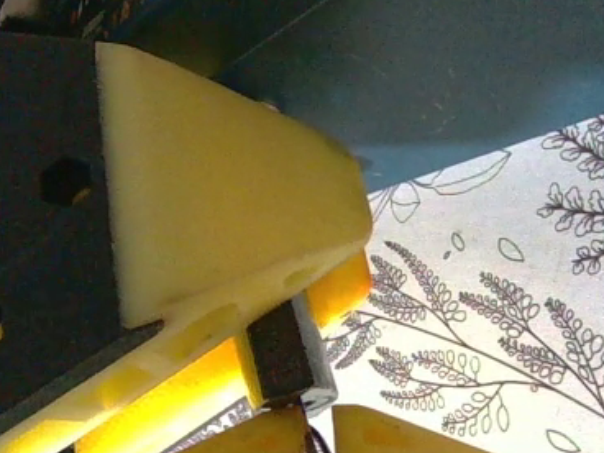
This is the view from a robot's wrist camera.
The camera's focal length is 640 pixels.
- the spot at (278,366) depth from viewpoint: 3 in
- nearer of the spot at (529,391) and the spot at (141,112): the spot at (141,112)
- camera depth of the spot at (375,355): 6 in
- more remote of the spot at (386,291) and the spot at (565,59): the spot at (386,291)
- the spot at (386,291)–the spot at (141,112) distance: 4 in
- the spot at (191,199) depth (from camera): 3 in
